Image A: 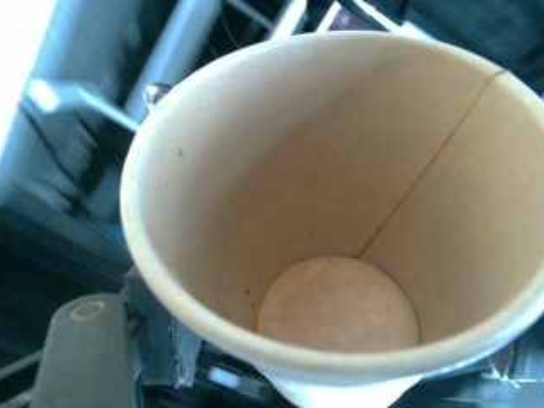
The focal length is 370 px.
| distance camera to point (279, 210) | 13.3 cm |
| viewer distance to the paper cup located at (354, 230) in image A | 14.8 cm |
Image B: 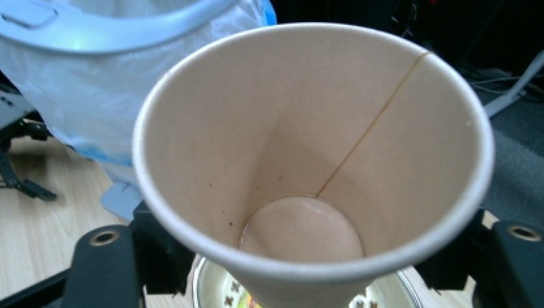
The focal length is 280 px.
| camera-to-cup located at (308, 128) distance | 11.9 cm |
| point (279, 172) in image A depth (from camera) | 11.9 cm |
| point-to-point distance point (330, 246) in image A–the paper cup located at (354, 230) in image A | 1.6 cm |
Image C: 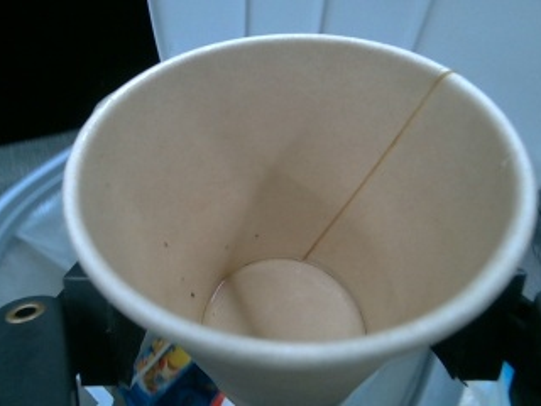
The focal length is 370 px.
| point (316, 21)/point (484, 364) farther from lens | Point (316, 21) |
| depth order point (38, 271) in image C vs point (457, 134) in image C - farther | Point (38, 271) in image C |
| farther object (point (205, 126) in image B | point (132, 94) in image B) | Point (132, 94) in image B |
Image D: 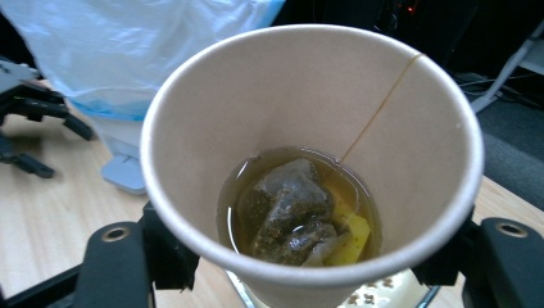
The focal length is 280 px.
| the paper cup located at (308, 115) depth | 11.6 cm |
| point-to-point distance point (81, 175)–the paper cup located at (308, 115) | 36.9 cm |
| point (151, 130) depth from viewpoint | 6.7 cm |
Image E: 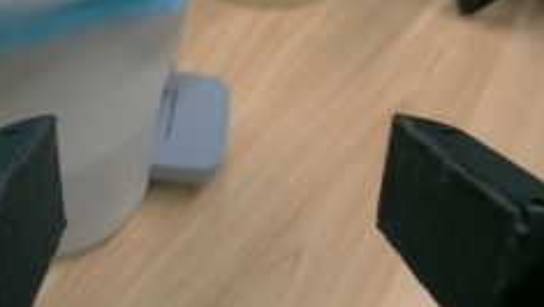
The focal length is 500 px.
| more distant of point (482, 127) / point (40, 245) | Point (482, 127) |
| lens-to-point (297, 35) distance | 37.4 cm |
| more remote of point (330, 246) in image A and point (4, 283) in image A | Point (4, 283) in image A |
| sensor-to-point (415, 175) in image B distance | 8.5 cm |
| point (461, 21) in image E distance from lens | 43.4 cm |
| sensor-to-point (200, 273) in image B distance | 20.4 cm |
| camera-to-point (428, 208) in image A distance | 10.6 cm |
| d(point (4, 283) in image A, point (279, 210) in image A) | 136.5 cm |
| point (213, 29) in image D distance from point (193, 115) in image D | 16.5 cm |
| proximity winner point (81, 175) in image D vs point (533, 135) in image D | Point (81, 175) in image D |
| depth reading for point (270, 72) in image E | 33.6 cm |
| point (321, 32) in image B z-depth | 8.8 cm |
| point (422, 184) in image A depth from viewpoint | 10.4 cm |
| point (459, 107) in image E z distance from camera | 34.9 cm |
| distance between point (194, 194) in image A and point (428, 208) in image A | 6.7 cm |
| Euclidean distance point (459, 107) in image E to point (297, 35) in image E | 11.9 cm |
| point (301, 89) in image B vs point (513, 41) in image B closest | Point (301, 89) in image B |
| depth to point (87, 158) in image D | 38.7 cm |
